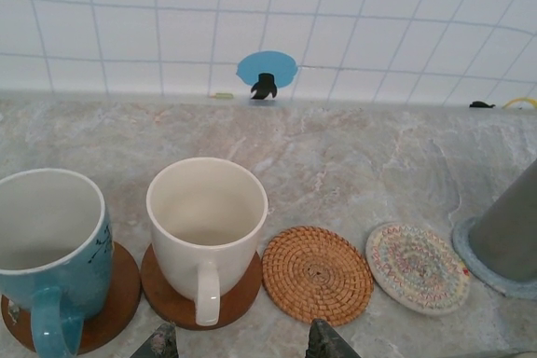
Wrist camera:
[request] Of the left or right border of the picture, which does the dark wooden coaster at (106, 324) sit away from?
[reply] Right.
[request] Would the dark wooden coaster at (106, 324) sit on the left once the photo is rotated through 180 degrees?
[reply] No.
